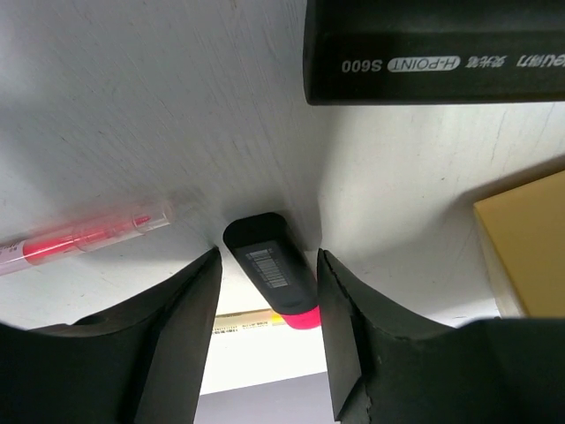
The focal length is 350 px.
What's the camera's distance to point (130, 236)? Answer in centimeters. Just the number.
12.1
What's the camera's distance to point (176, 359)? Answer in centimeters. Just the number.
8.7
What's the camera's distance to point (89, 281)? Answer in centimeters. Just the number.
15.5
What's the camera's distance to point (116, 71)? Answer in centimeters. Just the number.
7.3
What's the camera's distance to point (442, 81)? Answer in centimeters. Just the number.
7.0
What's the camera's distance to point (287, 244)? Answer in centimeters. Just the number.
12.9
